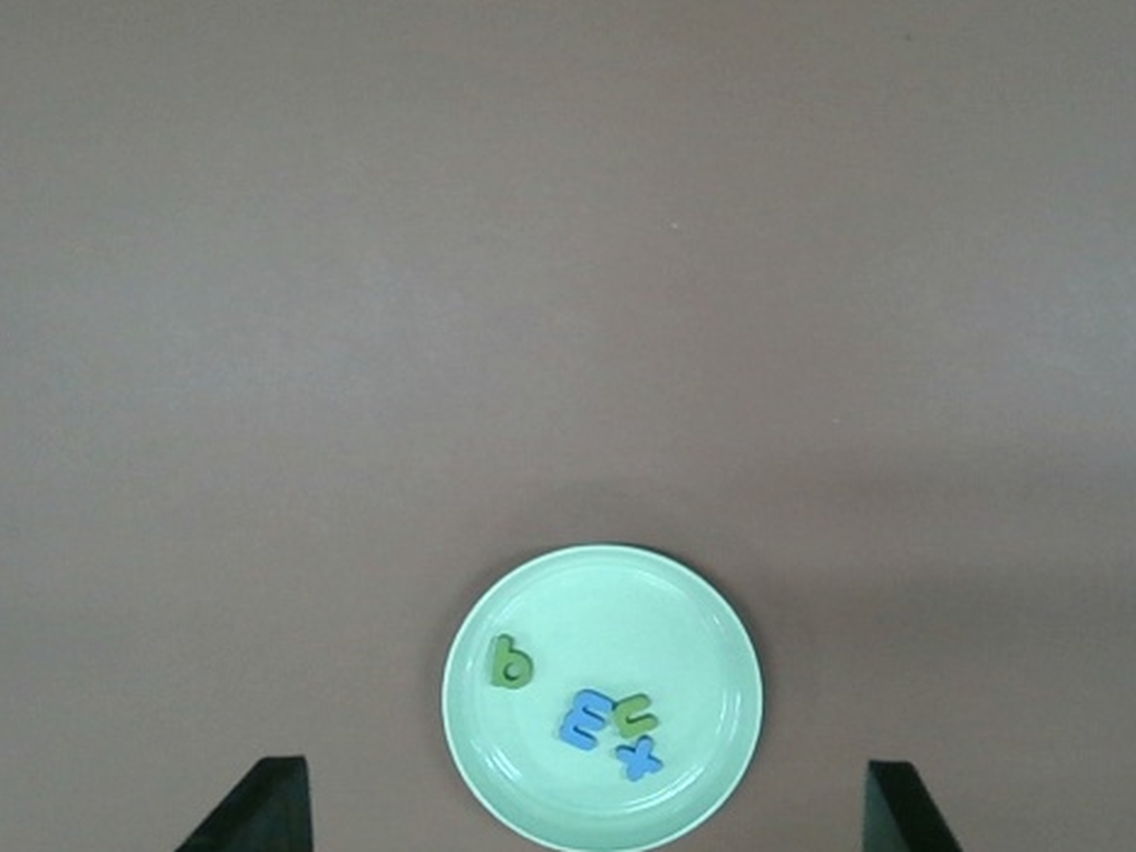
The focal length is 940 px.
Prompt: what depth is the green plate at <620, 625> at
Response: 0.607 metres

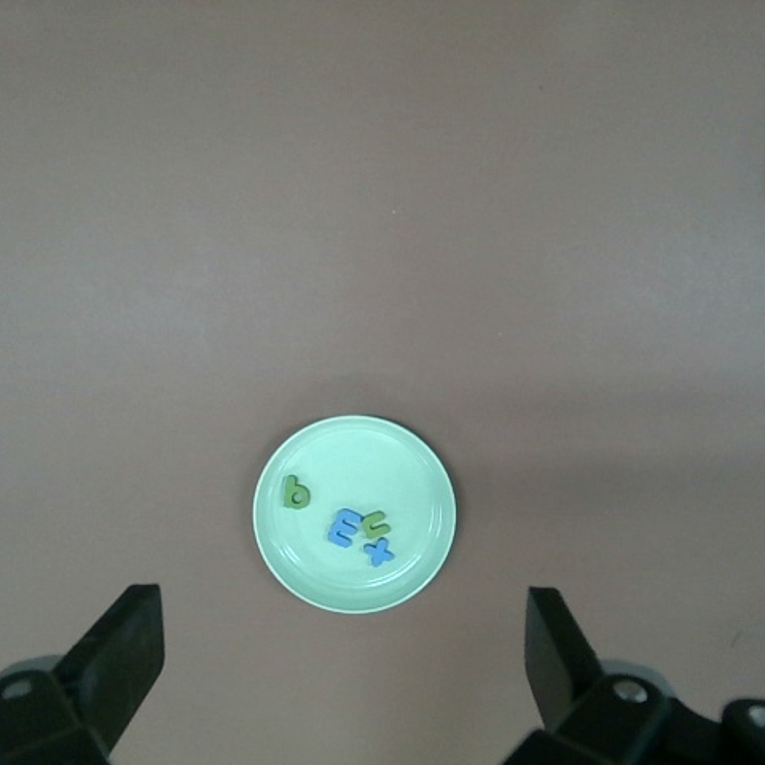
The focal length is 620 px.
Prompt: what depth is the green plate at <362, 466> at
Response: 0.628 metres

